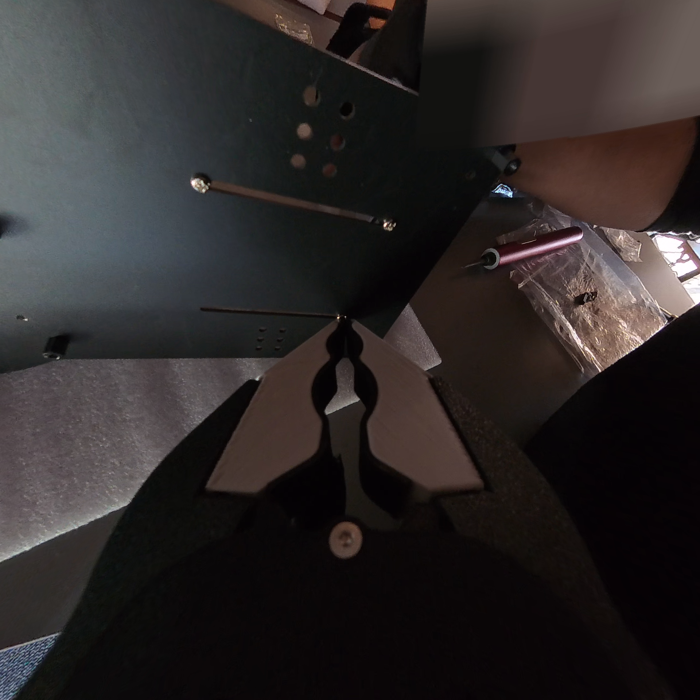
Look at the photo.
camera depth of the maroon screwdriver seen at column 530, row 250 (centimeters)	29.4
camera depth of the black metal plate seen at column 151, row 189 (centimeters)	8.3
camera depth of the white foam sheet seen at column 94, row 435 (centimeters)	13.5
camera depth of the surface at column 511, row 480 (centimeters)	6.6
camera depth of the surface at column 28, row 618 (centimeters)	10.9
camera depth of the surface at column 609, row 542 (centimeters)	15.6
